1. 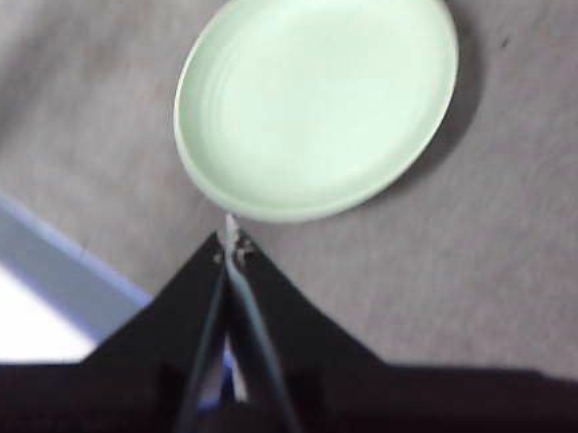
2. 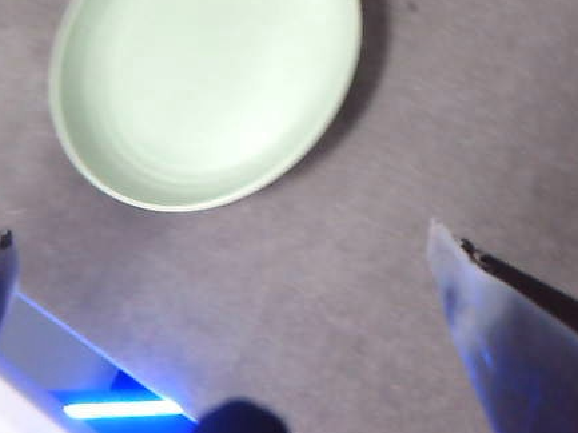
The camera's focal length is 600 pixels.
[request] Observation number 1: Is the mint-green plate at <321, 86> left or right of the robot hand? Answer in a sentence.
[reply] The mint-green plate at <321, 86> lies to the gripper's right.
